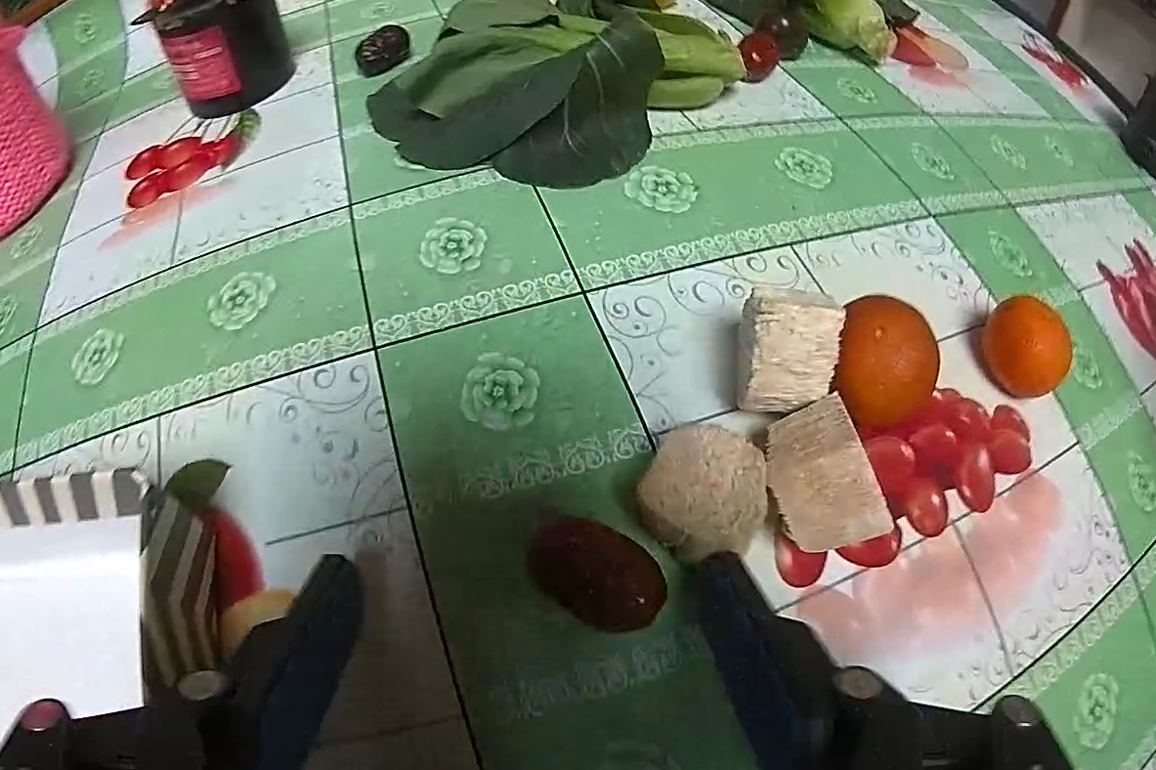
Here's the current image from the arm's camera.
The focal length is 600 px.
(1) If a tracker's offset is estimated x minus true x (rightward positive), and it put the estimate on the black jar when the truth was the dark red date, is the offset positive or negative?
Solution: Negative
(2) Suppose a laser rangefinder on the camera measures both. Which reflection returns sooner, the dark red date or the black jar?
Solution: The dark red date
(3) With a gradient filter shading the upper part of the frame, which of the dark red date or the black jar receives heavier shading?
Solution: The black jar
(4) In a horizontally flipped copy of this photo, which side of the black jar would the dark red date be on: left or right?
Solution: Left
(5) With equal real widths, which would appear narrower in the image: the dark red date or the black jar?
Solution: The black jar
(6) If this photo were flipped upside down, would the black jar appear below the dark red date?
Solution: Yes
